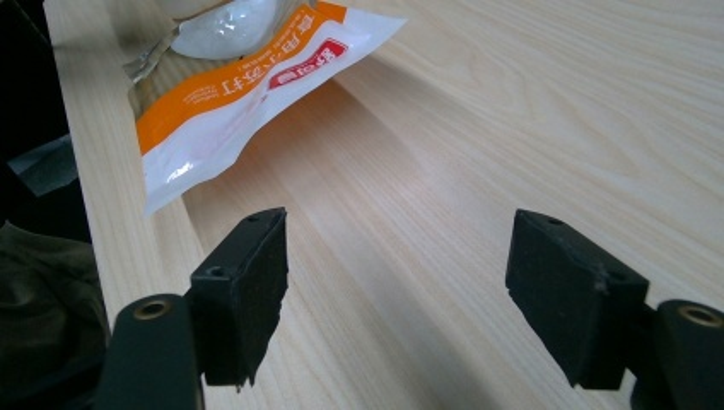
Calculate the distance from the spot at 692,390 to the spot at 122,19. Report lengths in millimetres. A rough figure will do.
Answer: I'd say 477 mm.
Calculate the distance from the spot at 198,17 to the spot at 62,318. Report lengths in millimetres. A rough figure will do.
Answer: I'd say 236 mm.
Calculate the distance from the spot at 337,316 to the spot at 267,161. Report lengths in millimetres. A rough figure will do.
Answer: I'd say 105 mm.
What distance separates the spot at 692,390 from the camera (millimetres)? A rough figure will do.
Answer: Close to 48 mm.
